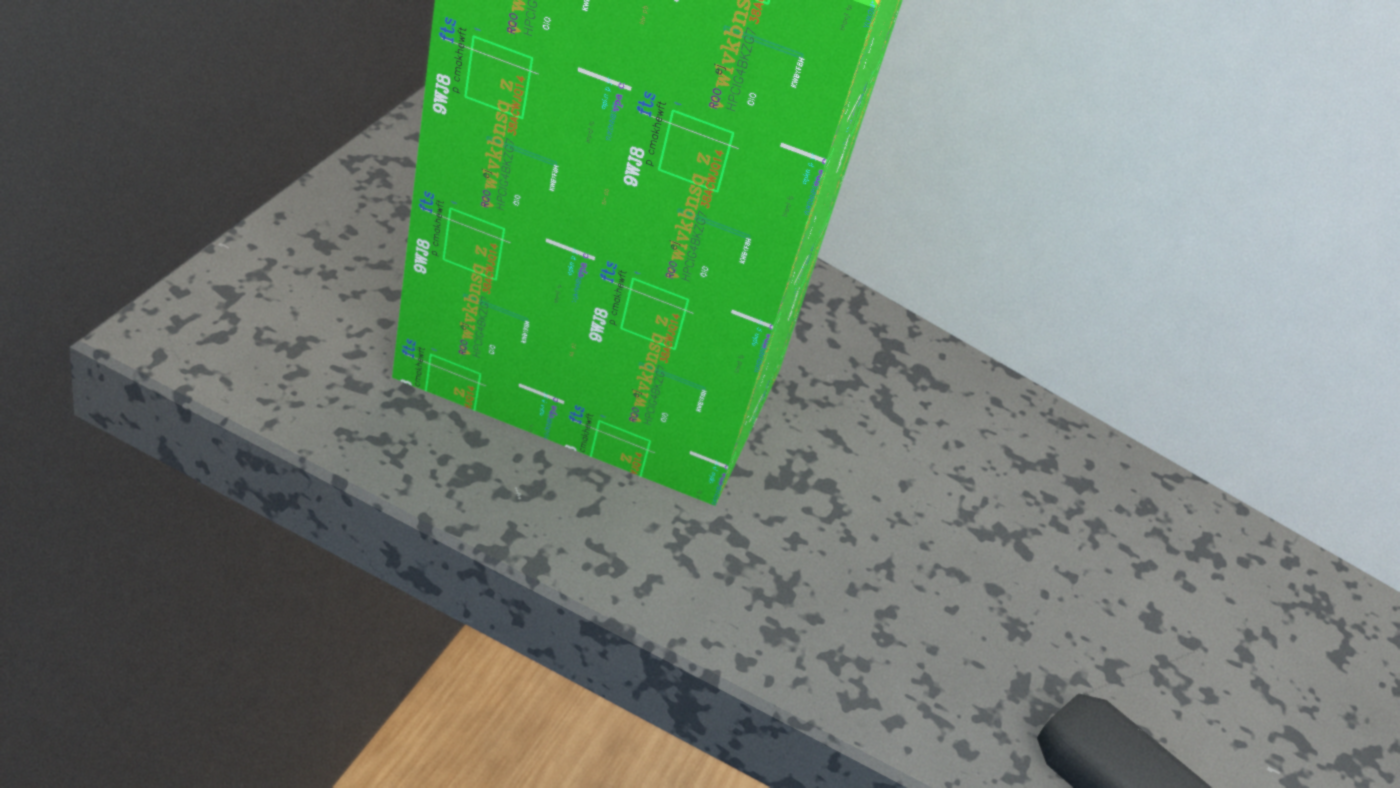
Question: Say the depth of pixel (1036, 201). (Unit: cm)
Answer: 48.1 cm

Question: How far apart, point to point, are pixel (748, 563) and pixel (1036, 201), in cm?
Answer: 14.5 cm

Question: Pixel (255, 725) from pixel (569, 197), distance, in cm?
Answer: 81.4 cm

Question: Estimate how far from the lens pixel (402, 223) is. (Unit: cm)
Answer: 50.3 cm

Question: In the actual world, pixel (420, 48) is how far from pixel (1293, 768), in cm?
Answer: 62.3 cm

Question: I need to know which is nearer the camera, pixel (420, 48) or pixel (748, 563).
Answer: pixel (748, 563)

Question: Estimate the depth separation of pixel (255, 725) relative to pixel (1293, 768). (Unit: cm)
Answer: 69.1 cm

